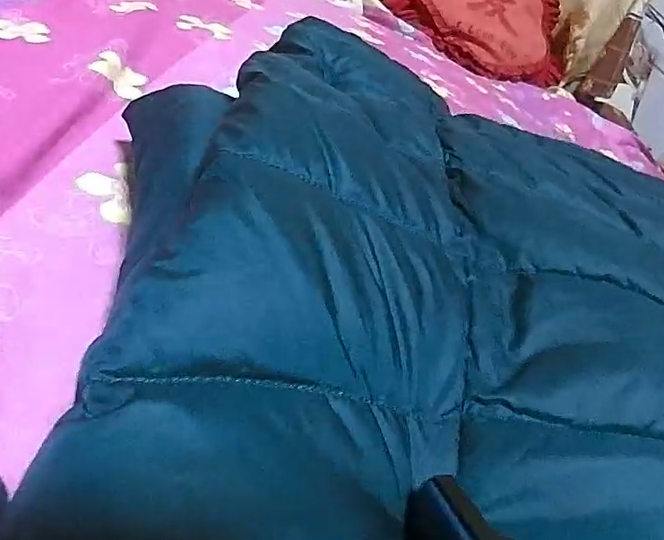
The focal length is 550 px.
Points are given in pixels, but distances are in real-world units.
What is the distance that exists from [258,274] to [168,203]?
0.04 m

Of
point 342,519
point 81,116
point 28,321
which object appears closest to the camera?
point 342,519

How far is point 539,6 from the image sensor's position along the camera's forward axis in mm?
1038

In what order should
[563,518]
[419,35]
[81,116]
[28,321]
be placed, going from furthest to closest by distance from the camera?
[419,35] → [81,116] → [28,321] → [563,518]

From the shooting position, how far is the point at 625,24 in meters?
0.96

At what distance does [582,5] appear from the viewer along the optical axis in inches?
39.40

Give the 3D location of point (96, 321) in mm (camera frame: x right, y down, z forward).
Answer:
(-72, 15, 159)

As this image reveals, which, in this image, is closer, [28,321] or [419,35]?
[28,321]

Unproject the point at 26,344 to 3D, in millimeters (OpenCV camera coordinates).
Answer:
(-87, 20, 139)

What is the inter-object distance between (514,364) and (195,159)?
0.11 m

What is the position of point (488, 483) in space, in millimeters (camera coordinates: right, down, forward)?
(40, 50, 125)

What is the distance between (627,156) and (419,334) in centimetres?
103.9

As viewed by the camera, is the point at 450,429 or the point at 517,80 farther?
the point at 517,80

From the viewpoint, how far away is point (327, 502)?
100 mm

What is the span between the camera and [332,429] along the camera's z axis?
0.11m

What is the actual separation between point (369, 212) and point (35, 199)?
0.12 metres

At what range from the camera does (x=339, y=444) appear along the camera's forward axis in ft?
0.36

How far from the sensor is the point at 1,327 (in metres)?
0.14

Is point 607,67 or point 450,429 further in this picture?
point 607,67

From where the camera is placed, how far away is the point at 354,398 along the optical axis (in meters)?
0.12

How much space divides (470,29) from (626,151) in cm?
39.3

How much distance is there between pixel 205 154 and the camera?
0.532 feet

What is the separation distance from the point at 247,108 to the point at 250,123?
14mm
